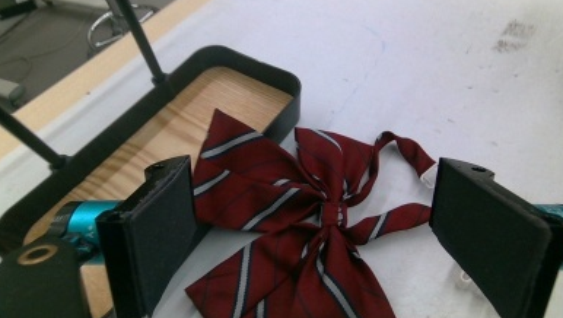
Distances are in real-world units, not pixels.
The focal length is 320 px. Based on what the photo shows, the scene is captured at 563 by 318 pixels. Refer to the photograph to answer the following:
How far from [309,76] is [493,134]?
0.148m

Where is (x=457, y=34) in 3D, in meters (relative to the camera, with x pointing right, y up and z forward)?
(0.163, 0.116, 0.293)

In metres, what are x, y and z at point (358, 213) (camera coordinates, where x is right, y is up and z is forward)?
(0.049, -0.035, 0.202)

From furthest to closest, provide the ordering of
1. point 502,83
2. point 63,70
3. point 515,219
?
1. point 63,70
2. point 502,83
3. point 515,219

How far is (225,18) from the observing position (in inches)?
13.01

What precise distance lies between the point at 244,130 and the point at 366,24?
19.7cm

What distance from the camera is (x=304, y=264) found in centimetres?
17.5

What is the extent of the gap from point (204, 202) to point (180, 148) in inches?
2.80

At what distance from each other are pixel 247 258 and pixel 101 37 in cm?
138.8

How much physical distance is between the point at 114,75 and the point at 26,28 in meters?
1.692

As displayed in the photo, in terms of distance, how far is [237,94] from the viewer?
0.254m

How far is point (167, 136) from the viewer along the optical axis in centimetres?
23.6

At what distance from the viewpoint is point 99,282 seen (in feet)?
0.590

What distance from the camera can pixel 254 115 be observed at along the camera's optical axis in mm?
241

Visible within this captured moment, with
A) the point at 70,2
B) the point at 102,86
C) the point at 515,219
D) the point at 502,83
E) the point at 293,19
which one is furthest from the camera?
the point at 70,2

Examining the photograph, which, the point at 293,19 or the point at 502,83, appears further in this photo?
the point at 293,19

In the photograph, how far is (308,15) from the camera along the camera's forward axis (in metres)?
0.323

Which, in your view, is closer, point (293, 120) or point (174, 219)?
point (174, 219)

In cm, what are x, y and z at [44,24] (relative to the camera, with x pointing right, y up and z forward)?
(-113.8, 64.8, 150.7)

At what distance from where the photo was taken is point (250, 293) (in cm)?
17.6

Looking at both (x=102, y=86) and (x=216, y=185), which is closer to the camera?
(x=216, y=185)

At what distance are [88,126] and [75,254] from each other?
0.239m

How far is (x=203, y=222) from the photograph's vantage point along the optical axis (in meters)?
0.185
